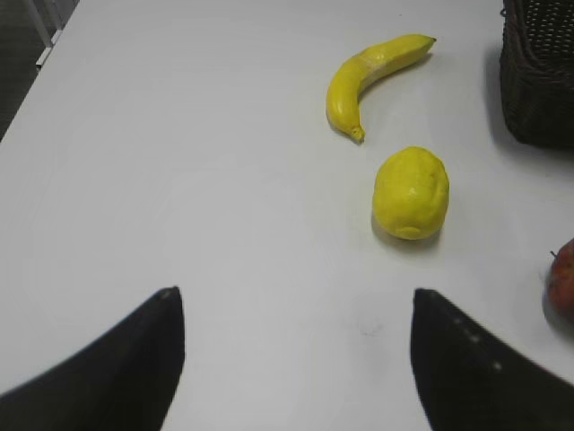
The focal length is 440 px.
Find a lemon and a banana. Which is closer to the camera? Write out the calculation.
Lemon: pixel (411, 193), depth ~ 33.3 cm
Banana: pixel (369, 79), depth ~ 47.7 cm
Compare the depths: 33.3 < 47.7
Closer: lemon
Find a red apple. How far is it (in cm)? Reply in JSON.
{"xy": [562, 285], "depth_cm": 30.0}
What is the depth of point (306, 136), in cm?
45.6
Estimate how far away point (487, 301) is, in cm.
33.4
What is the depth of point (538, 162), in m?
0.414
